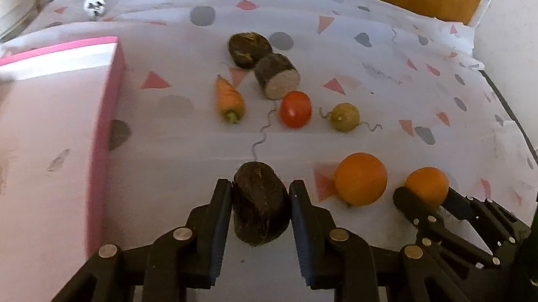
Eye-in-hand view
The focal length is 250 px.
[request] The tomato width? Use inches. Digits only.
[reply] 1.0
[request] The carrot width? Use inches. Digits only.
[reply] 0.9
[request] What depth does the camera see the pink tray at? Use inches. Digits only.
[reply] 5.9
[request] Range to the yellowish round fruit? Use inches. Digits only.
[reply] 8.0
